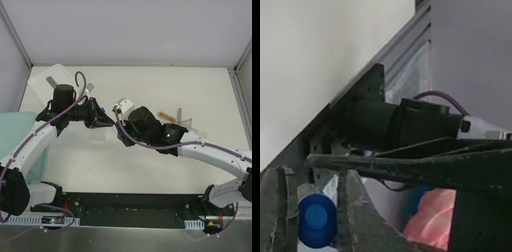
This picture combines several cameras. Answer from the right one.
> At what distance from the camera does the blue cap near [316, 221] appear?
4.1 inches
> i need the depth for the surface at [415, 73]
31.9 inches
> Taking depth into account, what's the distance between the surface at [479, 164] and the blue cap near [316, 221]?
4.0 inches
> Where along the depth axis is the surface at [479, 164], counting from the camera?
7.6 inches
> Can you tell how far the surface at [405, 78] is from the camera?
30.3 inches
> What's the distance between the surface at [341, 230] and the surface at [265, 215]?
0.6 inches
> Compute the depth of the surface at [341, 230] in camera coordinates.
3.9 inches
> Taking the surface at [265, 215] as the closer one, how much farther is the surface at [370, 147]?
19.1 inches
